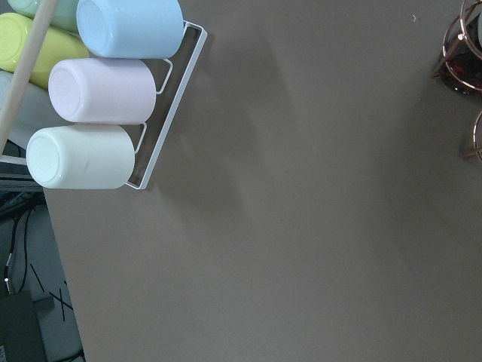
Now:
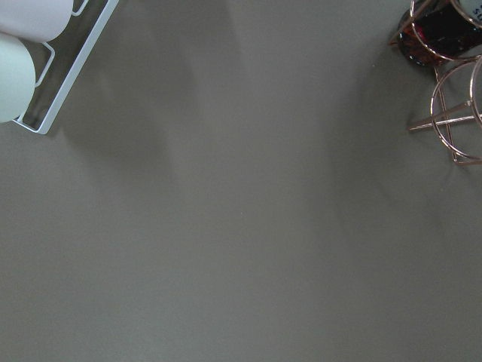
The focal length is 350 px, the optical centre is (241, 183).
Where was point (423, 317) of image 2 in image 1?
out of view
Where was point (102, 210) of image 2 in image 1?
[190, 247]
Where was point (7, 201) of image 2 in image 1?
[121, 243]
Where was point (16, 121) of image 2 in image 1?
[124, 182]
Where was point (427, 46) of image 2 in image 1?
[464, 82]
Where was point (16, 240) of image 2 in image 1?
[130, 273]
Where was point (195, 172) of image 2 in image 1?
[262, 211]
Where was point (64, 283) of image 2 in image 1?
[167, 308]
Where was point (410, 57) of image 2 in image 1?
[455, 88]
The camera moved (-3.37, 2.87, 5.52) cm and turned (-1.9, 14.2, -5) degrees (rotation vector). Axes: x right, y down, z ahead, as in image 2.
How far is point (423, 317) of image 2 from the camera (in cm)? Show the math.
Match in image 1: out of view, so can't triangulate
Estimated depth ≈ 35.3 cm
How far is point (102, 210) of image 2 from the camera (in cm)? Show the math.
Match in image 1: (190, 247)
Lens distortion: small
Corrected for the turn = (190, 247) rotated by (1.9, -14.2, 5) degrees = (91, 230)
Shift in y = 230 - 210 = 20 px
Pixels from centre = 230 - 183 = 47 px
Depth = (focal length * move down - pixels from centre * move ahead) / shift = (350 * 2.87 - 47 * 5.52) / 20 = (1004.5 - 259.44) / 20 = 745.06 / 20 = 37.3 cm
